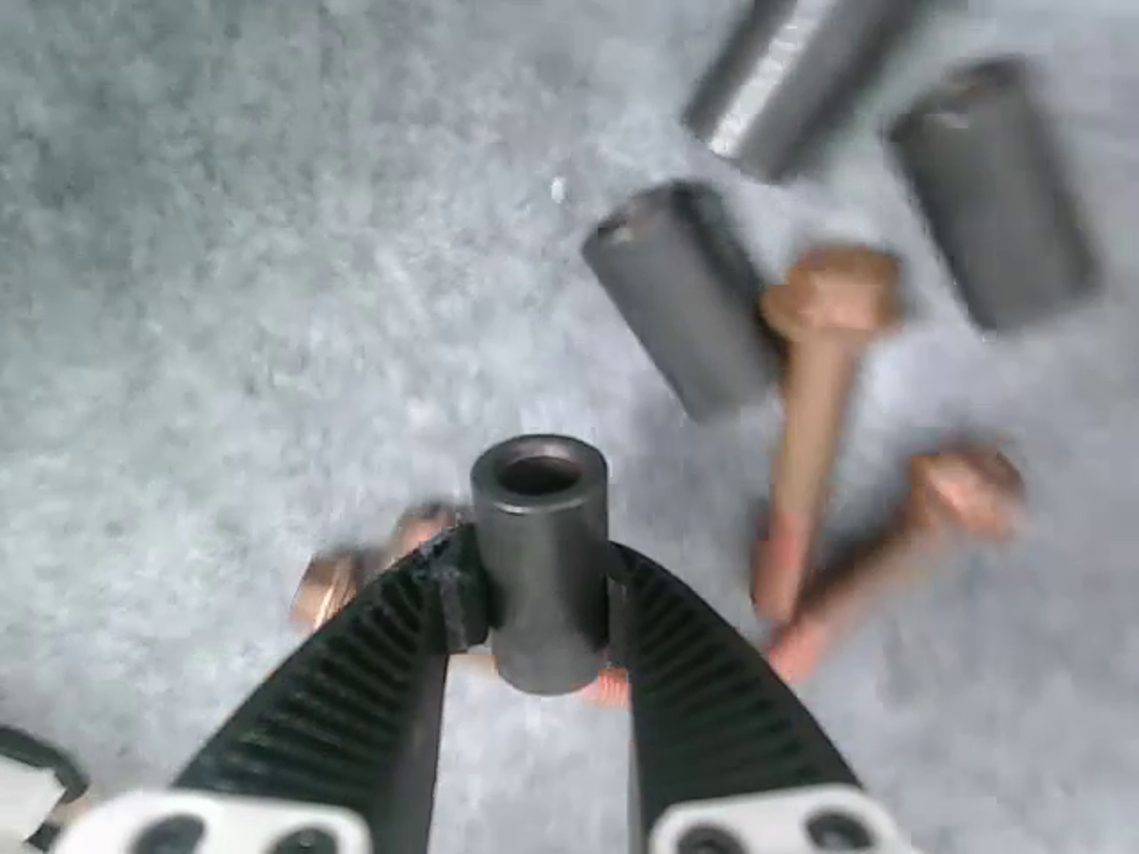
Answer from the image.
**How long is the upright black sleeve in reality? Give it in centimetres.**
4.3

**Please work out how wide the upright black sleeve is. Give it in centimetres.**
1.8

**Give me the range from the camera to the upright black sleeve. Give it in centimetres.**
10.9

